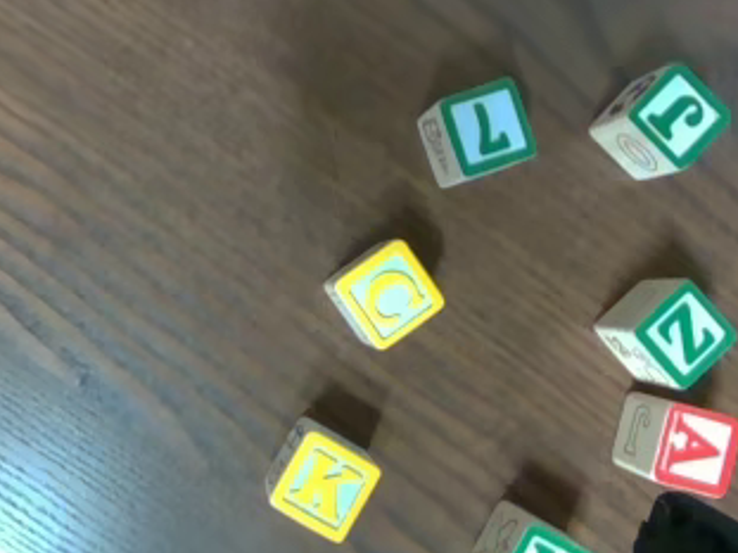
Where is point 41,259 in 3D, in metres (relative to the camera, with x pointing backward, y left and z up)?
(-0.282, 0.126, 0.006)

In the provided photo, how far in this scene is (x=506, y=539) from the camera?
296 millimetres

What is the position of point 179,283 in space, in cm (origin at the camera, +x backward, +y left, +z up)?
(-29.3, 7.4, -0.3)

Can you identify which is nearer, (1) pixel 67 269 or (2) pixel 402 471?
(1) pixel 67 269

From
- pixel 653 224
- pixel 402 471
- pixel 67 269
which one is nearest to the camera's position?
pixel 67 269

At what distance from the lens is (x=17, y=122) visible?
0.925 ft

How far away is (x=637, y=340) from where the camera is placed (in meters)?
0.30

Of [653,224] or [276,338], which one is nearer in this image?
[276,338]

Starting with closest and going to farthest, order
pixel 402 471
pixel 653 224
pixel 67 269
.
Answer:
pixel 67 269, pixel 402 471, pixel 653 224

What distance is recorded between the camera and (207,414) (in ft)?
0.96

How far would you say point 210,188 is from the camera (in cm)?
29.6

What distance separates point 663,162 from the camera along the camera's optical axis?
12.09 inches

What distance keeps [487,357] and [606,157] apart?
0.10 meters

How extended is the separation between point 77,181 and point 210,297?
0.07 m

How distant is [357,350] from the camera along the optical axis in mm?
306

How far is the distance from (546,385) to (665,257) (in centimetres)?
7.2

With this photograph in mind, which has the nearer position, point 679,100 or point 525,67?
point 679,100

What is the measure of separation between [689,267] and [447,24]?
14.0 cm

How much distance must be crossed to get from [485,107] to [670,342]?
110 mm

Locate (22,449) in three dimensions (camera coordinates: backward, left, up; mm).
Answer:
(-279, 132, -66)

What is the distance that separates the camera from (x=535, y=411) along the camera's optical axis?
1.052 feet

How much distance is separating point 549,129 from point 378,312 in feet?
0.36

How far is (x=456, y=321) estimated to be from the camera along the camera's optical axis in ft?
1.03
